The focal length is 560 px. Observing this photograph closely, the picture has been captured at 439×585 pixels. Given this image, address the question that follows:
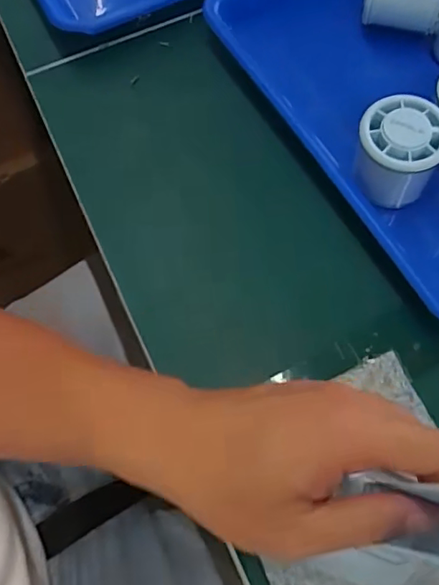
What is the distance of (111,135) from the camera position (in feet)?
1.86

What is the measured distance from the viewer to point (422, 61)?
43.3cm

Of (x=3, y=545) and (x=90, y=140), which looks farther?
(x=90, y=140)

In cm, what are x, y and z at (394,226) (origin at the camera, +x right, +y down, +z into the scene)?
(12.6, -4.8, 39.0)

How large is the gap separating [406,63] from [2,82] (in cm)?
42.9

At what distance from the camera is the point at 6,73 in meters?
0.62

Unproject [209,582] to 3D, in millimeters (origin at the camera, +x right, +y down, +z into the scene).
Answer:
(-6, 234, 493)

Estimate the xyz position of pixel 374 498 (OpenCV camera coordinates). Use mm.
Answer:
(65, 84, 237)

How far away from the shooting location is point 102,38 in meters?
0.46

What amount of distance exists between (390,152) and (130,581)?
1.201 feet

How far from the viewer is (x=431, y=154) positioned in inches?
12.88

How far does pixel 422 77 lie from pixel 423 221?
0.14 metres

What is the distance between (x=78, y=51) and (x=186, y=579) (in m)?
0.44

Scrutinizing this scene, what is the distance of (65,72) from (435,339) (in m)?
0.39

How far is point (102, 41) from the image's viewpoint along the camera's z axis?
457mm

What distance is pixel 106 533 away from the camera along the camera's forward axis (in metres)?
0.46

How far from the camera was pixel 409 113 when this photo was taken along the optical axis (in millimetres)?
337

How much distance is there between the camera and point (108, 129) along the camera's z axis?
0.56 m

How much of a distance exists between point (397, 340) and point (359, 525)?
0.469 ft
